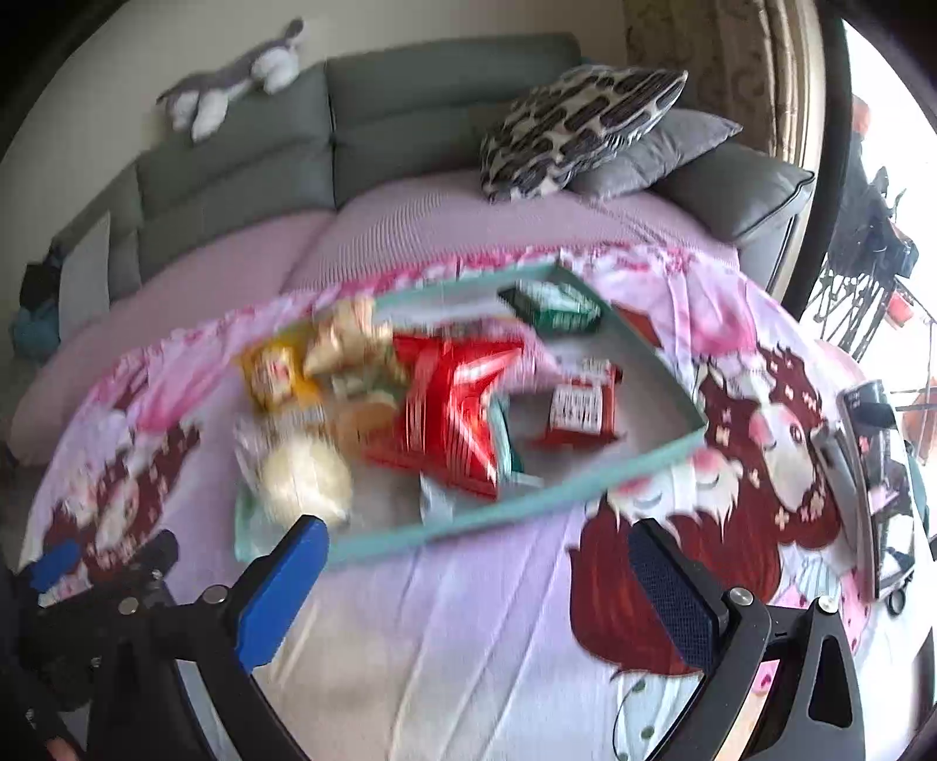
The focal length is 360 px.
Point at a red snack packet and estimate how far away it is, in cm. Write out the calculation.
Position in the image: (440, 437)
Edges: (430, 475), (454, 339)
Span in pixels = sqrt((454 - 430)^2 + (475 - 339)^2) = 138 px
Actual span ≈ 7.1 cm
Depth = focal length * actual span / span in pixels = 360 * 7.1 / 138 = 18.5 cm
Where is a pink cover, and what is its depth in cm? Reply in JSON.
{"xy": [417, 220], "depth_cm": 51.4}
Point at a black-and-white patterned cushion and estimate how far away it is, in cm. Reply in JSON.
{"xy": [571, 125], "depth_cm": 42.3}
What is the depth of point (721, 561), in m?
0.159
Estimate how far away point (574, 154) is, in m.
0.456
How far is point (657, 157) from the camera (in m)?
0.465
